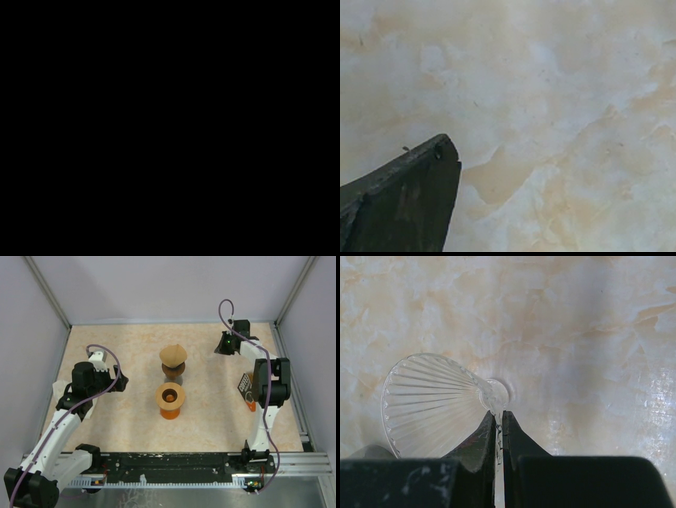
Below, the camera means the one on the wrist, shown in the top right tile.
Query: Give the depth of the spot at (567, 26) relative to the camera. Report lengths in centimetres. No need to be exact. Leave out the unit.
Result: 32
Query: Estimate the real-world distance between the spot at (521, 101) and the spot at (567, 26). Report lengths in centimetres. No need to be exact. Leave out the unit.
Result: 6
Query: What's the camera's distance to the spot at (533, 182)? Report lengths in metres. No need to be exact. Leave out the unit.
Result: 0.32
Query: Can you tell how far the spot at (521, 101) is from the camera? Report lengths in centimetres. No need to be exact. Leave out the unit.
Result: 32
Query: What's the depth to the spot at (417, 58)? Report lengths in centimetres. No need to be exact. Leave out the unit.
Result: 32
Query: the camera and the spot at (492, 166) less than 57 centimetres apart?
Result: Yes.
